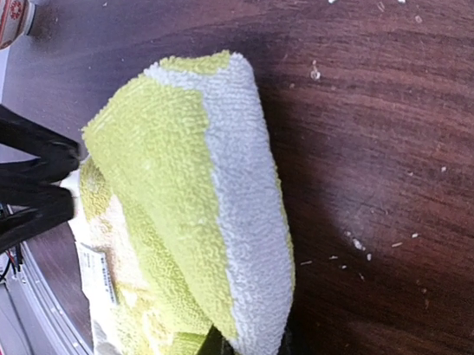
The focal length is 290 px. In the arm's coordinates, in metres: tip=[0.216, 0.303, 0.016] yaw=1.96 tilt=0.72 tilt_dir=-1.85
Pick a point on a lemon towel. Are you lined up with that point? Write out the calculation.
Lemon towel: pixel (178, 144)
Where the gripper would land, going straight down: (265, 315)
Error right in the image ≈ -0.003 m
Error up in the image ≈ 0.061 m
Image right, in the arm's axes = (cos(yaw), sin(yaw)) = (cos(1.96), sin(1.96)) = (-0.379, 0.925)
Image up, in the arm's axes = (-sin(yaw), cos(yaw)) = (-0.925, -0.379)
Move = error right · image right + error up · image up = -0.003 · (-0.379, 0.925) + 0.061 · (-0.925, -0.379) = (-0.055, -0.026) m
Target = tip + move = (0.216, 0.303) + (-0.055, -0.026) = (0.161, 0.277) m
Length of the move = √((-0.055)² + (-0.026)²) = 0.061 m
Lined up (within 0.02 m)? 0.061 ≥ 0.02, so no
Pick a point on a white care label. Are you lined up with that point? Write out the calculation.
White care label: pixel (94, 275)
Where the gripper would land, going straight down: (265, 315)
Error right in the image ≈ -0.082 m
Error up in the image ≈ 0.002 m
Image right, in the arm's axes = (cos(yaw), sin(yaw)) = (cos(1.96), sin(1.96)) = (-0.379, 0.925)
Image up, in the arm's axes = (-sin(yaw), cos(yaw)) = (-0.925, -0.379)
Move = error right · image right + error up · image up = -0.082 · (-0.379, 0.925) + 0.002 · (-0.925, -0.379) = (0.029, -0.077) m
Target = tip + move = (0.216, 0.303) + (0.029, -0.077) = (0.245, 0.226) m
Length of the move = √(0.029² + (-0.077)²) = 0.082 m
Lined up (within 0.02 m)? 0.082 ≥ 0.02, so no
